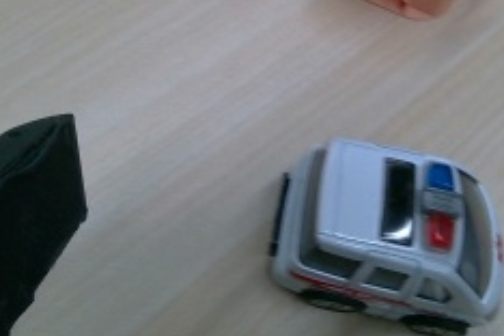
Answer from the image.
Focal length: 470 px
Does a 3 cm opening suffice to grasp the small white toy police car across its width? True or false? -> false
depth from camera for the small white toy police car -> 10.8 cm
